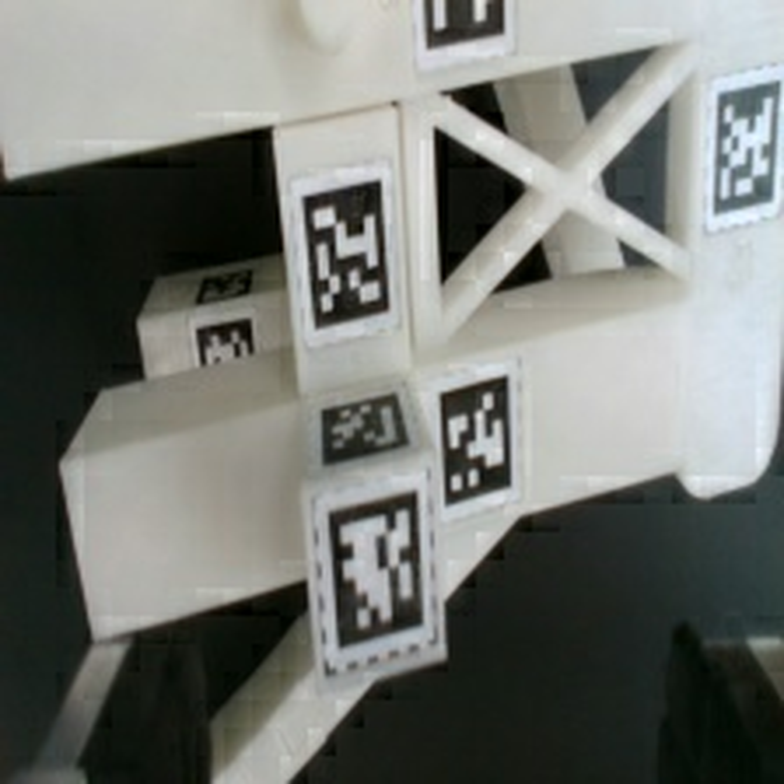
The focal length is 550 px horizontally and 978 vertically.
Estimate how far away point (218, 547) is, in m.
0.149
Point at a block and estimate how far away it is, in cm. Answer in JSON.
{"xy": [376, 600], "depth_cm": 12.5}
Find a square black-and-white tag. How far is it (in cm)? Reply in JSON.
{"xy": [743, 127], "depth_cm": 15.8}
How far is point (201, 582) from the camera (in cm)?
15.0
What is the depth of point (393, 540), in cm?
12.3
